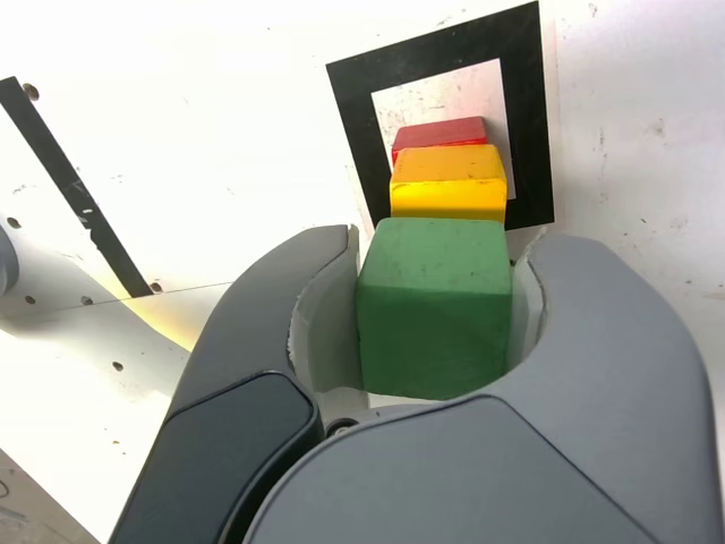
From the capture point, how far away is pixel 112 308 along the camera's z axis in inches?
12.95

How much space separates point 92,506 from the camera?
0.514m

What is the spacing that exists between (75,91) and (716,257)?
0.359 metres

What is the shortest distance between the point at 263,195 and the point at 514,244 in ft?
0.481

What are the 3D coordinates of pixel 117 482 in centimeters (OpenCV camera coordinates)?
(-26.2, 22.7, 47.4)

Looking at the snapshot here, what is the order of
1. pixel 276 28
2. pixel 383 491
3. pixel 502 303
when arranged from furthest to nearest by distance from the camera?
pixel 276 28 → pixel 502 303 → pixel 383 491

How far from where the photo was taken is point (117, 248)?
29.7 cm

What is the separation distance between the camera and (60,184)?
0.906 feet

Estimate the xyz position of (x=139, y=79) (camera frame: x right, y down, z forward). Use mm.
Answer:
(-116, -102, 232)

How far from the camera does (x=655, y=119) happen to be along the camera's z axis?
0.203 m

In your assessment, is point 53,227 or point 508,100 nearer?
point 508,100

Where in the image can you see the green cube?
(436,307)

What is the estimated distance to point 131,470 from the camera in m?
0.454

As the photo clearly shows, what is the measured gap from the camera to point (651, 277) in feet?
0.803

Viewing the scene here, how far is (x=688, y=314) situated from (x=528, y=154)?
13.9 centimetres

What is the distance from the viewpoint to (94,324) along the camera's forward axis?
1.121ft

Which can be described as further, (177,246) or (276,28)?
(177,246)

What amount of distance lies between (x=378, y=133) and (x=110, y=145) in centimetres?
15.8
